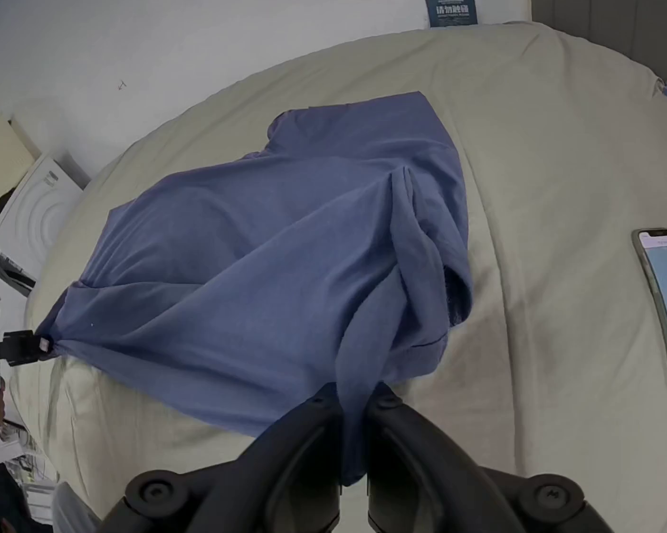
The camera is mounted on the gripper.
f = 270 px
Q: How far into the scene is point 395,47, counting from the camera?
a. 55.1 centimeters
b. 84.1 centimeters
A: a. 55.1 centimeters
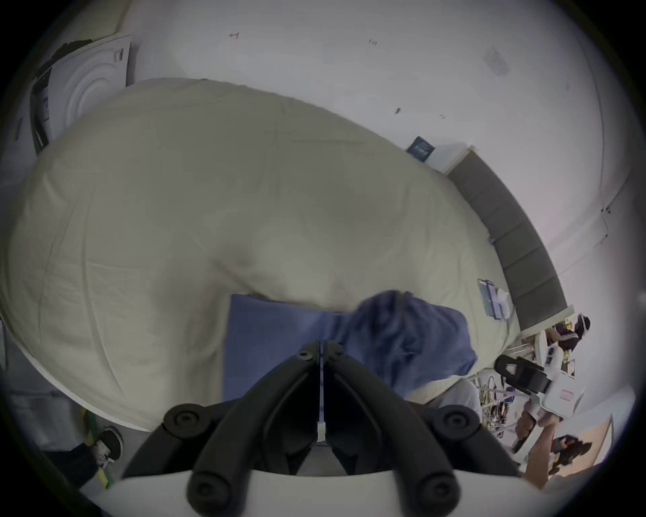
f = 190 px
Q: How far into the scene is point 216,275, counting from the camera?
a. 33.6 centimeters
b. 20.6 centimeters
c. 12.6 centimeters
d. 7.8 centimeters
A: b. 20.6 centimeters
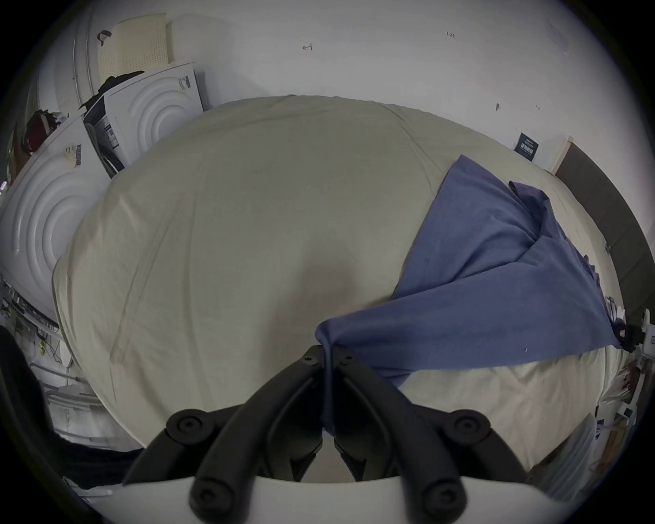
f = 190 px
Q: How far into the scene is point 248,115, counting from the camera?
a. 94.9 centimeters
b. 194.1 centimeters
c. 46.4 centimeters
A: c. 46.4 centimeters
